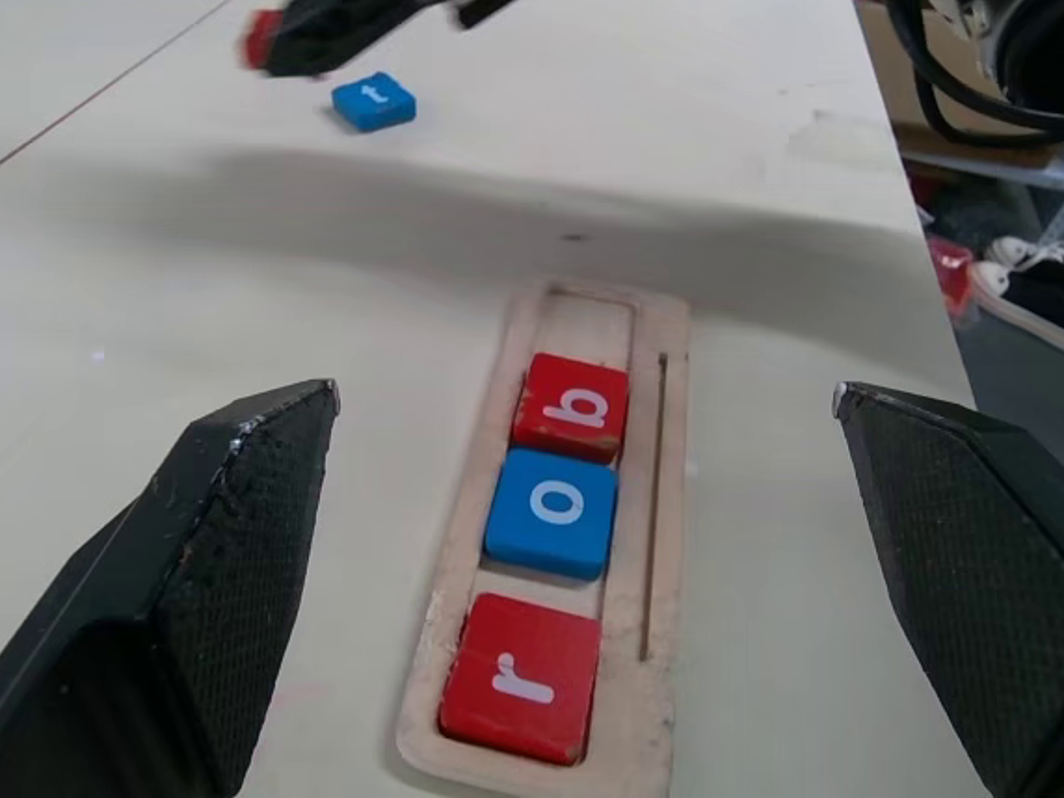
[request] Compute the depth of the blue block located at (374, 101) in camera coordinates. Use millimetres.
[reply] ~344 millimetres
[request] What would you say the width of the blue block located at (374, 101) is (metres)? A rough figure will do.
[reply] ~0.04 metres
